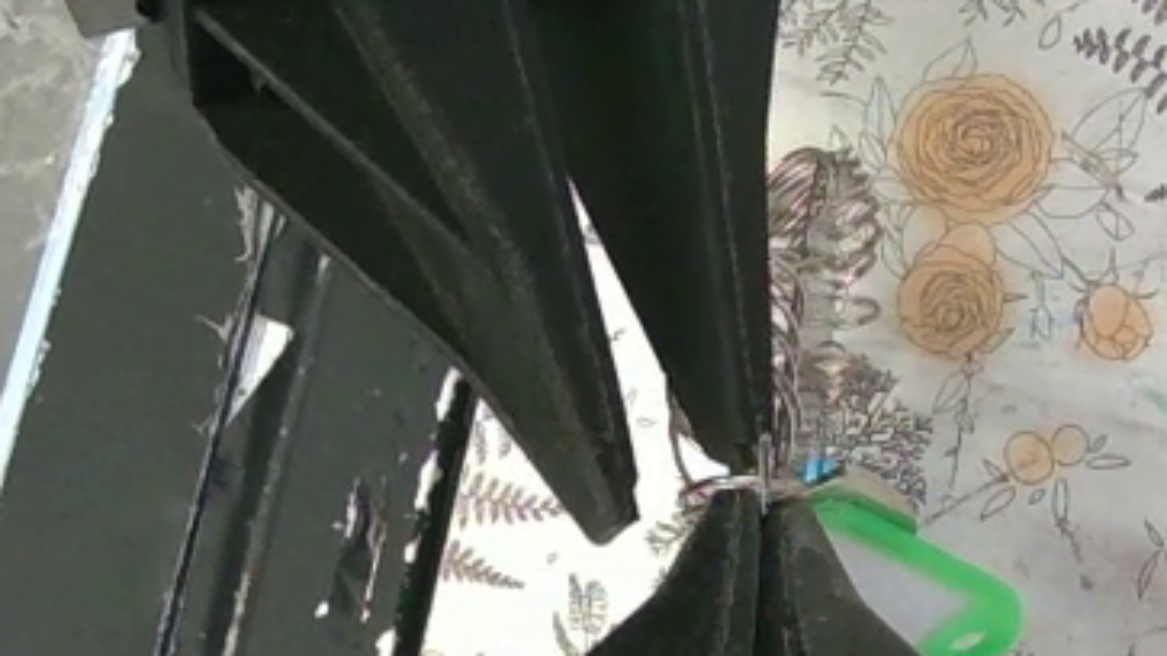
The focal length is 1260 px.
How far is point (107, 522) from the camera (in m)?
0.330
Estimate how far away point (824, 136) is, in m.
0.325
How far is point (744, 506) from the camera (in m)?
0.141
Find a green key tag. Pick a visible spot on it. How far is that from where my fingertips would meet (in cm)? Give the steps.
Where the fingertips would meet: pixel (764, 529), depth ≈ 14.9 cm
Green key tag: pixel (962, 615), depth ≈ 29.5 cm
Ahead = object depth - fingertip depth = 29.5 - 14.9 = 14.6 cm
Right of the fingertips ≈ 4.6 cm
Down from the fingertips ≈ 3.9 cm
Distance = sqrt(ahead^2 + right^2 + down^2) = sqrt(14.6^2 + 4.6^2 + 3.9^2) = 15.8 cm
